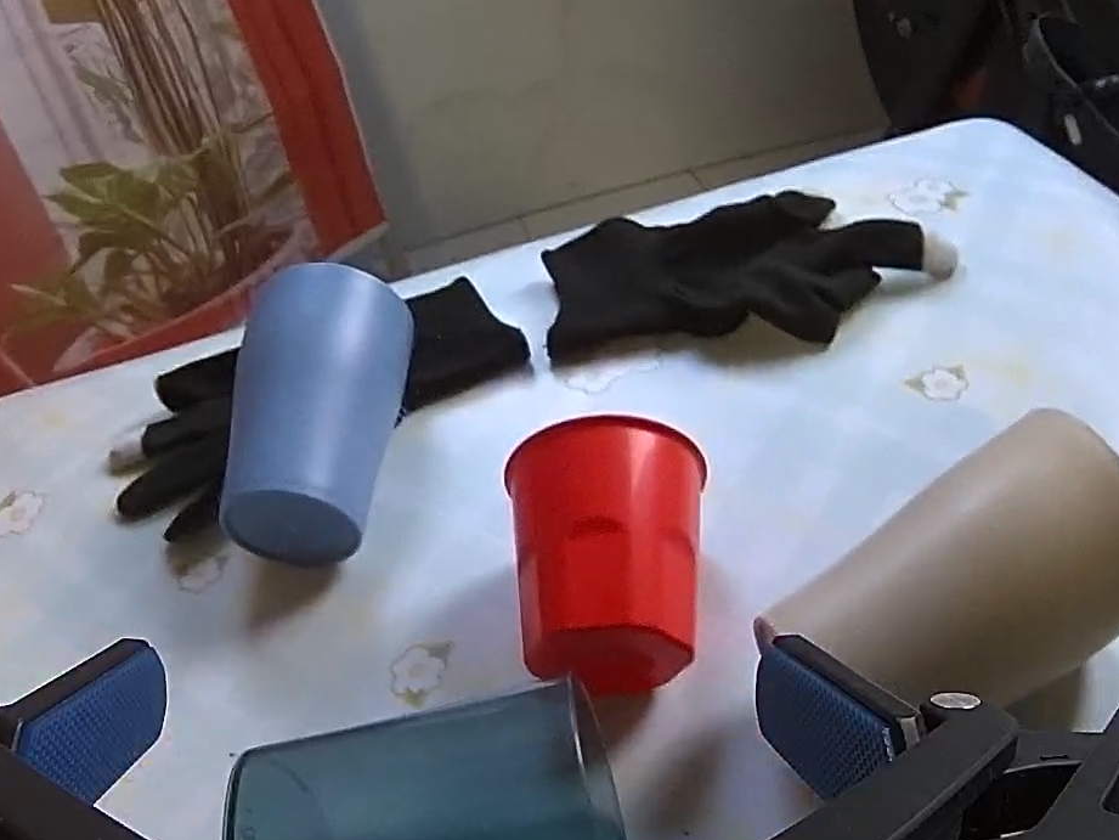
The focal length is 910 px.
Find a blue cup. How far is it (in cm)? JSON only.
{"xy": [315, 433], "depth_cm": 31.9}
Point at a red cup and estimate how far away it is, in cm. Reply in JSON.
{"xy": [605, 554], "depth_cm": 24.4}
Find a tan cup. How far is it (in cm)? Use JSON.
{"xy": [989, 568], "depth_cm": 19.1}
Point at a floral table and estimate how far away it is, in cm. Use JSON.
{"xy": [1111, 361], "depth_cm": 30.1}
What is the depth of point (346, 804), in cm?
19.6
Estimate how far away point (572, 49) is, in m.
1.277
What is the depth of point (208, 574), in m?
0.352
